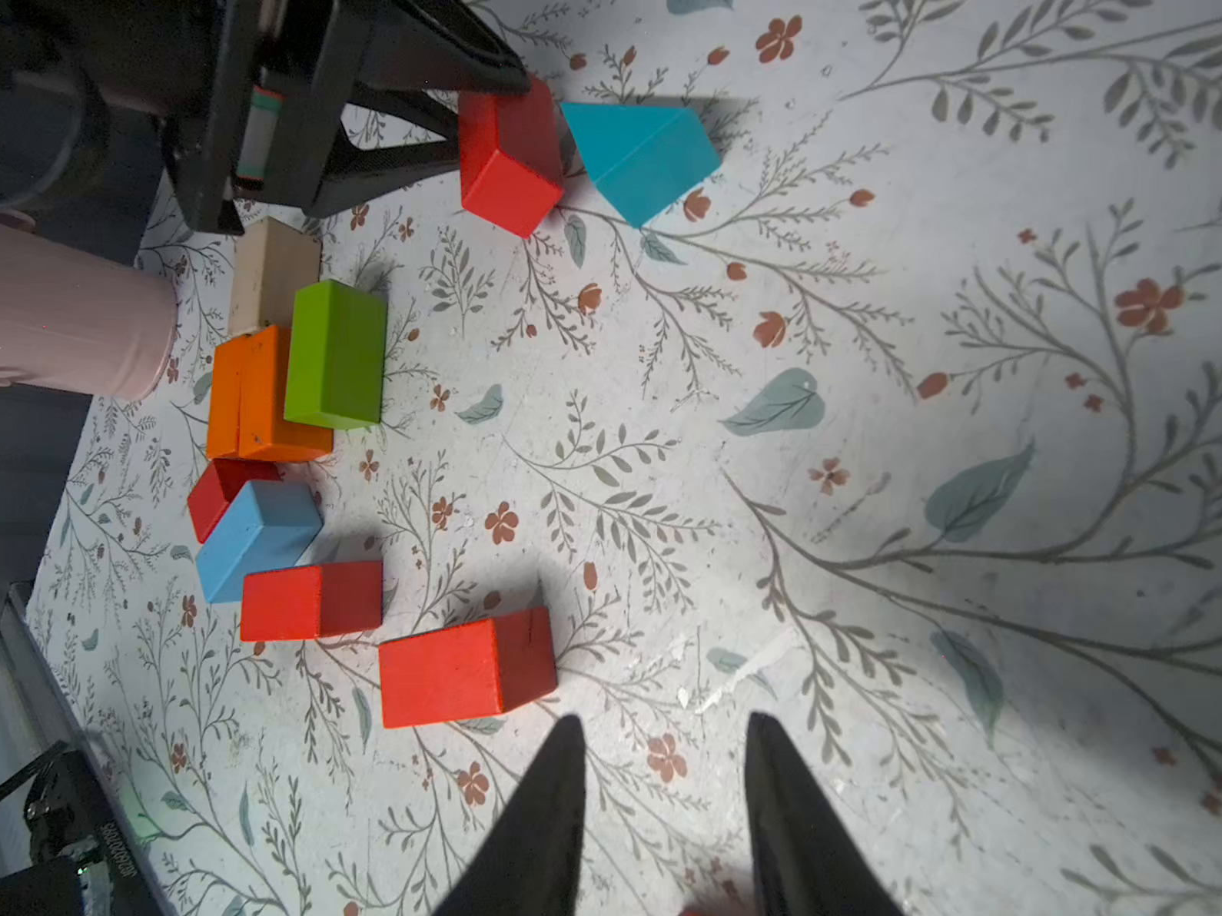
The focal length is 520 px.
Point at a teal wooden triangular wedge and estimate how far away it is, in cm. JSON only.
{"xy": [645, 148], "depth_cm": 17.2}
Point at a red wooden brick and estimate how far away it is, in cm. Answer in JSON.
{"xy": [471, 670], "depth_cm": 17.5}
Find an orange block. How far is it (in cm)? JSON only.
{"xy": [230, 353], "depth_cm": 27.4}
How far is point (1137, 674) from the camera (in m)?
0.12
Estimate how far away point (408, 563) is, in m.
0.24
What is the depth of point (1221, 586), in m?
0.12
